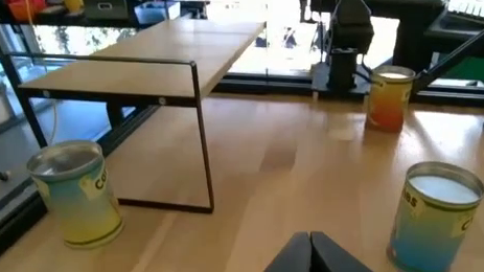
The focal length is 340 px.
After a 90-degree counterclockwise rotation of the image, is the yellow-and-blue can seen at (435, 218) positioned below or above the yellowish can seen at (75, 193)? Above.
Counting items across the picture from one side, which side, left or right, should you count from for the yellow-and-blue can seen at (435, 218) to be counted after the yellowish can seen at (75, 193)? Left.
